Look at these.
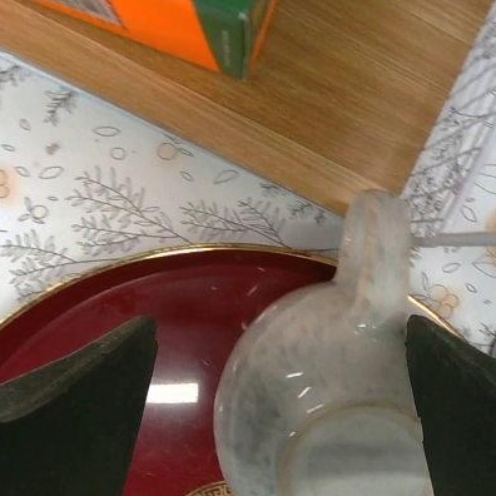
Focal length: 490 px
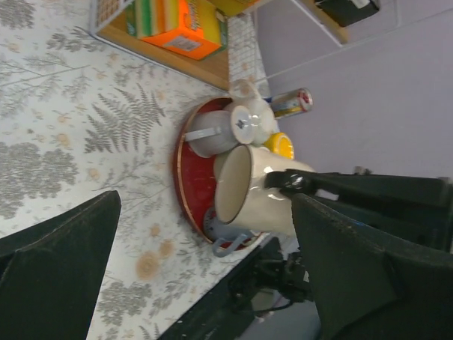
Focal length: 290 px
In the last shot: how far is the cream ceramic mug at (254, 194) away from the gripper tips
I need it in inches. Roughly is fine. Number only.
5
